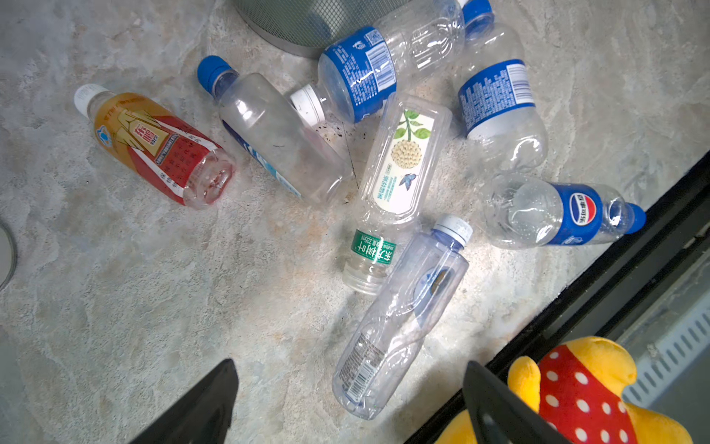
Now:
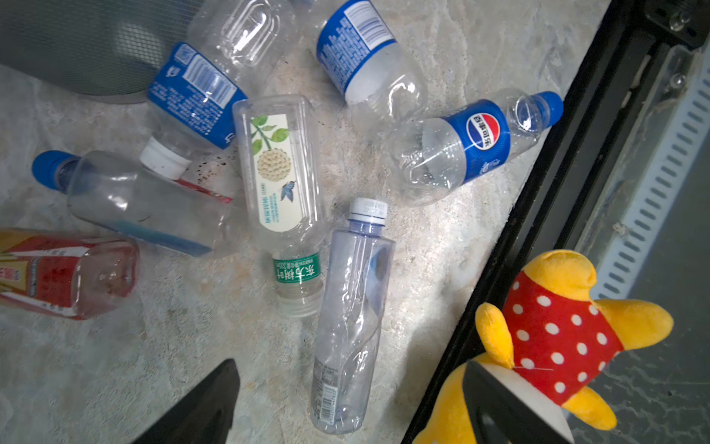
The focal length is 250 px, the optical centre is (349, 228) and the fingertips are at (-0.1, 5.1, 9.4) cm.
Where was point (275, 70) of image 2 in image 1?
[418, 83]
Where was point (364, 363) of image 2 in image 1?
[406, 359]
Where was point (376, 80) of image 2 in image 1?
[504, 128]
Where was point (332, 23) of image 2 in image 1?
[493, 70]
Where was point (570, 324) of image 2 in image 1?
[600, 409]
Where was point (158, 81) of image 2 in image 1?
[343, 47]
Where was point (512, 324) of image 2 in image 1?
[543, 387]
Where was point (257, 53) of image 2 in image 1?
[424, 63]
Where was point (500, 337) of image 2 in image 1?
[532, 393]
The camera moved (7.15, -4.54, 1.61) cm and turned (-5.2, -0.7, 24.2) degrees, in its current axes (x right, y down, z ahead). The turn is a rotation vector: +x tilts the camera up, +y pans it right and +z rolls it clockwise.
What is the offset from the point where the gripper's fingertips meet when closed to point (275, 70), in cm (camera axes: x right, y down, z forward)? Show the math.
Match in image 1: (418, 83)
Lens distortion: small
With the camera's turn undone = (418, 83) rotated by (5.2, 0.7, -24.2) degrees = (351, 33)
Parallax in x = 351 - 275 = 76 px
Pixels from centre = 351 - 349 = 2 px
Depth = (focal length * move right - pixels from centre * move ahead) / parallax = (250 * 7.15 - 2 * 1.61) / 76 = (1787.5 - 3.22) / 76 = 1784.28 / 76 = 23.5 cm
Right of the camera: about -7.0 cm
Down from the camera: about -13.9 cm
From the fingertips = (right, down, depth) - fingertips = (-7.0, -13.9, 23.5) - (-0.1, 5.1, 9.4) = (-6.9, -19.0, 14.1) cm
Is that point where the fingertips would close? no
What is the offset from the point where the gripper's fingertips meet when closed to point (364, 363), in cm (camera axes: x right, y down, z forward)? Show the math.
Match in image 1: (406, 359)
Lens distortion: small
With the camera's turn undone = (406, 359) rotated by (5.2, 0.7, -24.2) degrees = (450, 299)
Parallax in x = 450 - 364 = 86 px
Pixels from centre = 450 - 349 = 101 px
Depth = (focal length * move right - pixels from centre * move ahead) / parallax = (250 * 7.15 - 101 * 1.61) / 86 = (1787.5 - 162.61) / 86 = 1624.89 / 86 = 18.9 cm
Right of the camera: about 1.1 cm
Down from the camera: about 9.5 cm
From the fingertips = (right, down, depth) - fingertips = (1.1, 9.5, 18.9) - (-0.1, 5.1, 9.4) = (1.2, 4.4, 9.5) cm
Is that point where the fingertips would close? no
